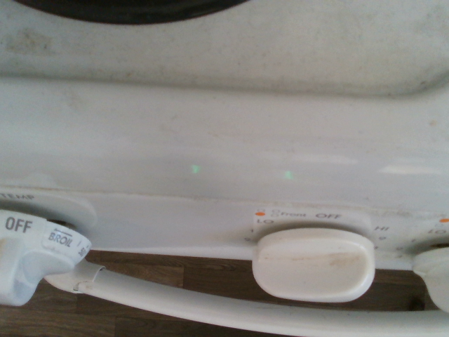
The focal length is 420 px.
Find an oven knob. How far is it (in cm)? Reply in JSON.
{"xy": [312, 265], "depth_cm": 17.6}
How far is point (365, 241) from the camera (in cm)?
17.0
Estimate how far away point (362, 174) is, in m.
0.135
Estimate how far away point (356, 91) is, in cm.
13.9
